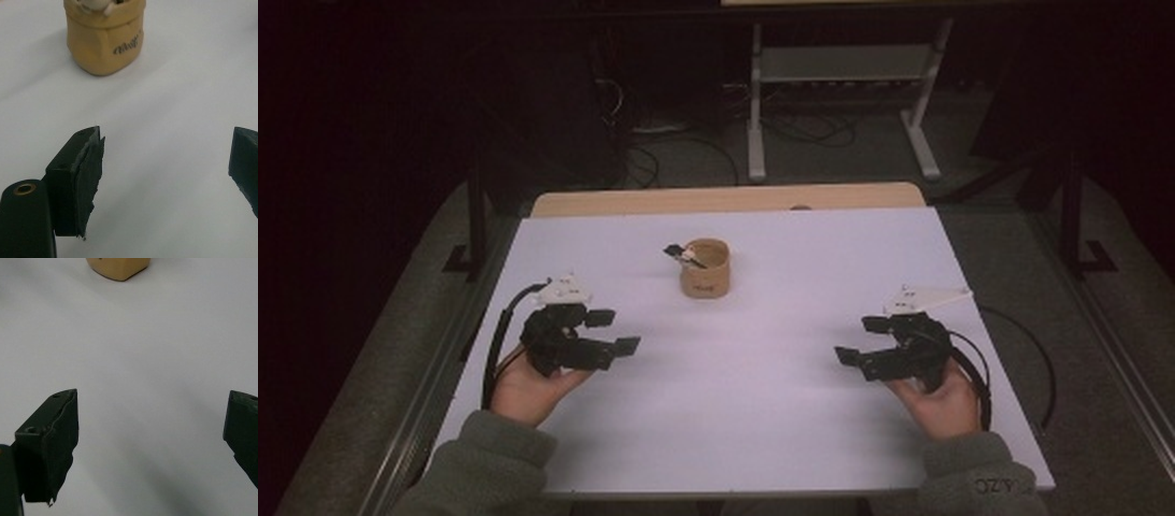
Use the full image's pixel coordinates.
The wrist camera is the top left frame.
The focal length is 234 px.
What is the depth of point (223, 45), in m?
0.312
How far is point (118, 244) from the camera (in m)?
0.176
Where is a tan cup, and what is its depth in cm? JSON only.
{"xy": [104, 34], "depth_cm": 21.9}
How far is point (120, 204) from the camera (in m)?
0.192
